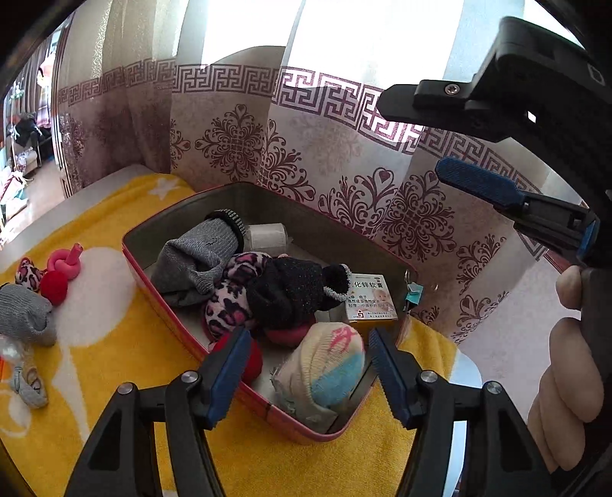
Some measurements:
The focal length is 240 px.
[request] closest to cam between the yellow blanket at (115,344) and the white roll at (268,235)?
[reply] The yellow blanket
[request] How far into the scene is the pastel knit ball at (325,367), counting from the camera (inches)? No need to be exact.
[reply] 5 in
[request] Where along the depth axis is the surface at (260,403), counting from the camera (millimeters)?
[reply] 112 mm
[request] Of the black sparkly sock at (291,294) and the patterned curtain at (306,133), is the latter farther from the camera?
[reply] Yes
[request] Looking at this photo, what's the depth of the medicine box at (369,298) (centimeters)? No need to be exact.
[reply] 19 cm
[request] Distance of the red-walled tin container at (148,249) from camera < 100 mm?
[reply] No
